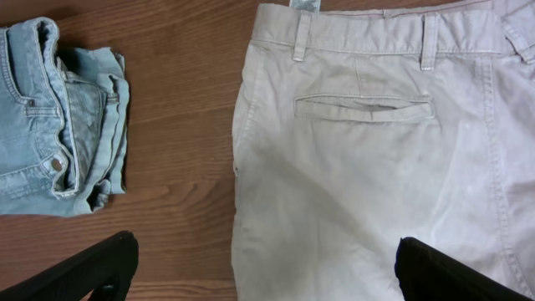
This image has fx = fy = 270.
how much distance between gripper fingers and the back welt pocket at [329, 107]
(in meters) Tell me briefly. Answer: About 0.250 meters from the back welt pocket.
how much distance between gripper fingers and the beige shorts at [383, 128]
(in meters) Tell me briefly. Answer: Something like 0.257 meters.
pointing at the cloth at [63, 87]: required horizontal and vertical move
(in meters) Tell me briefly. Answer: Move 0.233 meters to the left and 0.003 meters up.
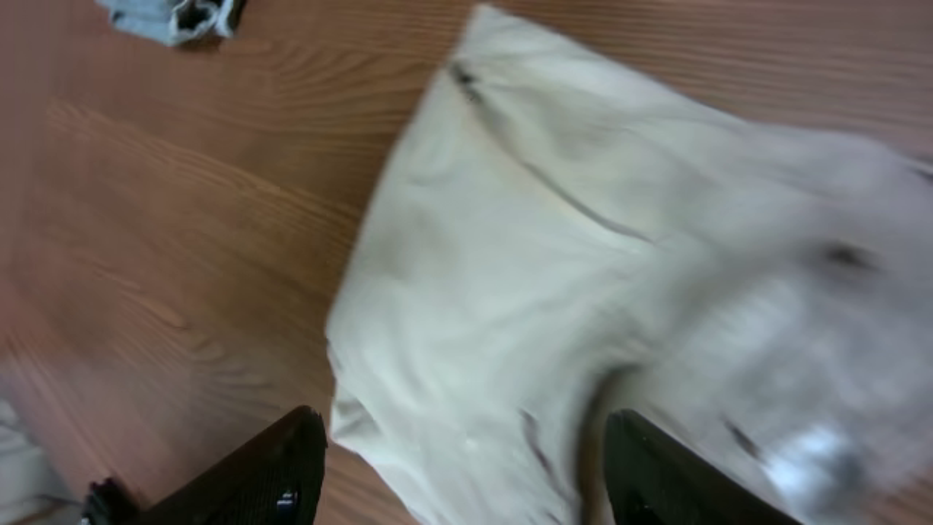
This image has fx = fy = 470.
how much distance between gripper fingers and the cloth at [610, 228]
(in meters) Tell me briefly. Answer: About 0.131 meters from the cloth at [610, 228].
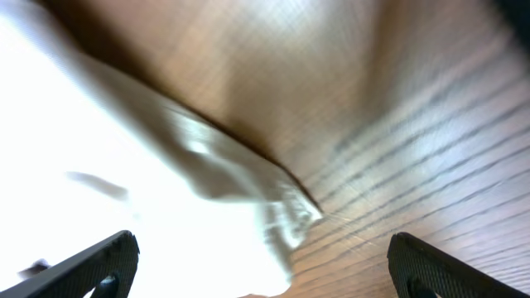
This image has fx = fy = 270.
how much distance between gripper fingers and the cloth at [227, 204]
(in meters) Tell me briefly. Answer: About 0.060 meters from the cloth.
